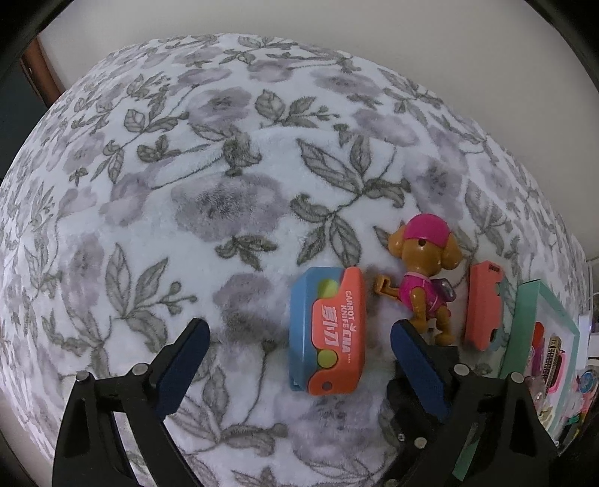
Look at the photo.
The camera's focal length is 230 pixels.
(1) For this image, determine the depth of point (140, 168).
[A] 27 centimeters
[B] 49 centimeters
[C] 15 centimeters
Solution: C
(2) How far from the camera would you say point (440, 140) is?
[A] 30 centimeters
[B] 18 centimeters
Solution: B
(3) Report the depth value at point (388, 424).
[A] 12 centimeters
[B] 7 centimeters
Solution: A
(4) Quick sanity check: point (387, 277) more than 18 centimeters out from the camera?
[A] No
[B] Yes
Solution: A
